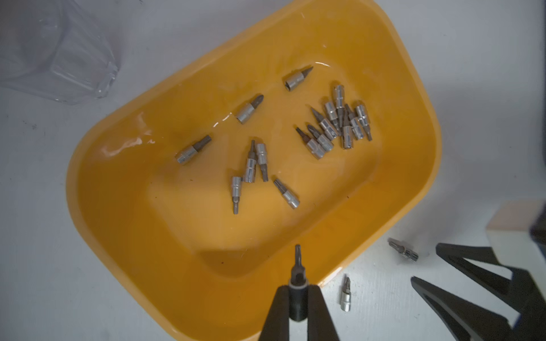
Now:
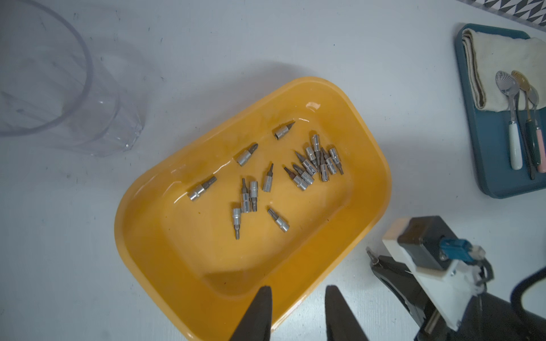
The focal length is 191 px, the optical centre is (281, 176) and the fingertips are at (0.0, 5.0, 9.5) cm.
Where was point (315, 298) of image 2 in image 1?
[328, 287]
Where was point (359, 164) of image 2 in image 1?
[394, 128]
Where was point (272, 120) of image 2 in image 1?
[281, 63]
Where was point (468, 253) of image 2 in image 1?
out of view
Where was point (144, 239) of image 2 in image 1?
[117, 209]
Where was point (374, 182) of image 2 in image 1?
[413, 151]
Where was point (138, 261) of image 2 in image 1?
[103, 238]
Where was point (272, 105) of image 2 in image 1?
[282, 35]
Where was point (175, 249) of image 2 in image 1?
[162, 221]
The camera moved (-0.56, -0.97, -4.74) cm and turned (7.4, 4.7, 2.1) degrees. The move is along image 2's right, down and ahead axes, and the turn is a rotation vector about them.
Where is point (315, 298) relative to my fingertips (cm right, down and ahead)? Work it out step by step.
Same point in image 1: (328, 287)
Lens distortion: small, but non-square pixels can throw off triangulation
Depth ≈ 25.2 cm
Right of the camera ≈ 4.4 cm
Down from the camera ≈ 15.0 cm
Offset = (right, down, depth) - fingertips = (4.4, 15.0, 25.2) - (0.0, 5.0, 9.5) = (4.4, 10.0, 15.7) cm
Between the fingers? no
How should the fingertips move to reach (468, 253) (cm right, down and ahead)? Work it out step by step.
Same point in image 1: out of view, so can't triangulate
Depth ≈ 13.3 cm
Right of the camera ≈ 13.0 cm
Down from the camera ≈ 5.0 cm
Offset = (right, down, depth) - fingertips = (13.0, 5.0, 13.3) - (0.0, 5.0, 9.5) = (13.0, 0.0, 3.8) cm
Between the fingers? no
